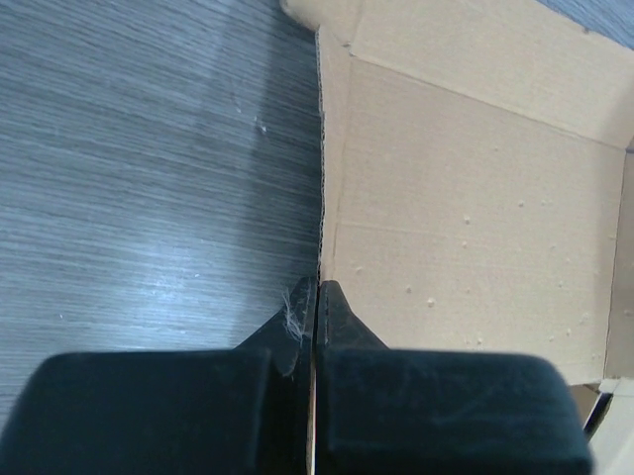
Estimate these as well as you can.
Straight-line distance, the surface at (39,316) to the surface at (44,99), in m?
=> ~0.098 m.
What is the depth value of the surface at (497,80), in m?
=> ~0.228 m.
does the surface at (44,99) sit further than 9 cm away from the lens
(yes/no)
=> Yes.
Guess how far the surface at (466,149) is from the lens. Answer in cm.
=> ~23.4 cm.
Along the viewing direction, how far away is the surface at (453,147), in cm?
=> ~23.0 cm.
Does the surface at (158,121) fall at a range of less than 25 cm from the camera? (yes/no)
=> Yes.
